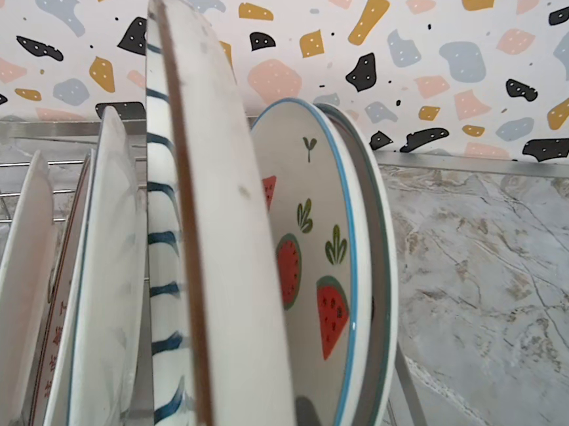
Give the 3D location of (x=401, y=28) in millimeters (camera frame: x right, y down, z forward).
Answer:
(112, -168, 417)

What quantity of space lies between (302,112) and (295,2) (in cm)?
20.6

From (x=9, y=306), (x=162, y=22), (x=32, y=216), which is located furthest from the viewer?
(x=32, y=216)

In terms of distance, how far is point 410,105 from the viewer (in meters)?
0.489

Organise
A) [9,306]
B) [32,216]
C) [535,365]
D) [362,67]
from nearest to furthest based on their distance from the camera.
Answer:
[9,306]
[32,216]
[535,365]
[362,67]

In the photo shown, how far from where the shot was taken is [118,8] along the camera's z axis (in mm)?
393

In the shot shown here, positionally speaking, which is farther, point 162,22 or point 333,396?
point 333,396

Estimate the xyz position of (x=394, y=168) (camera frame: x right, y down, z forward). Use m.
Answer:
(0.121, -0.048, 0.495)

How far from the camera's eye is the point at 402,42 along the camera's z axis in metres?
0.429

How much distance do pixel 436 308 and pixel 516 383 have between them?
0.250ft

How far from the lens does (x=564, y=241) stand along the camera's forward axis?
46.4cm

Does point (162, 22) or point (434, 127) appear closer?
point (162, 22)

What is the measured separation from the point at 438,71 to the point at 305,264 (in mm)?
308

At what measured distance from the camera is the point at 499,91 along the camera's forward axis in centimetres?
47.4

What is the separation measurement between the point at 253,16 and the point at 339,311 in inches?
11.77

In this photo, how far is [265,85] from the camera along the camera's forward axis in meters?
0.465

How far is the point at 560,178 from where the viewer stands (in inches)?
20.34

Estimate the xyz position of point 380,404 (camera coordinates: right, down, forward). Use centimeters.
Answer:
(3.7, 6.9, 18.2)

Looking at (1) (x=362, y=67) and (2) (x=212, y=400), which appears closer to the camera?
(2) (x=212, y=400)

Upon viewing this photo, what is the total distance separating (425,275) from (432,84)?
19.1 centimetres

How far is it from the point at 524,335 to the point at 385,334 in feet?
0.932

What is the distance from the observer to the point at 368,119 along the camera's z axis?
0.501 metres

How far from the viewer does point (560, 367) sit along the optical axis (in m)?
0.386
